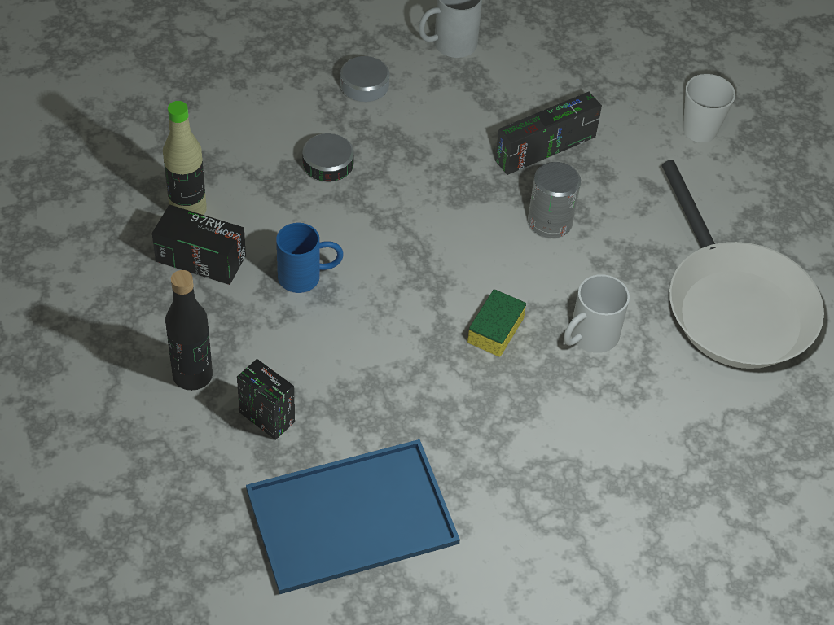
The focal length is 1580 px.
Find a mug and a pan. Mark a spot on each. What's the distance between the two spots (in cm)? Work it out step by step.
Mug: at (598, 314), depth ≈ 236.1 cm
Pan: at (741, 296), depth ≈ 251.2 cm
Gap across the image ≈ 24.6 cm
Depth gap = 251.2 − 236.1 = 15.1 cm
Straight-line distance = √(gap across the image² + depth gap²) = √(24.6² + 15.1²) = 28.9 cm
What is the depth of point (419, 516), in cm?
224.4
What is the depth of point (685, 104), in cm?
268.0
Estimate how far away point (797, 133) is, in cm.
274.1
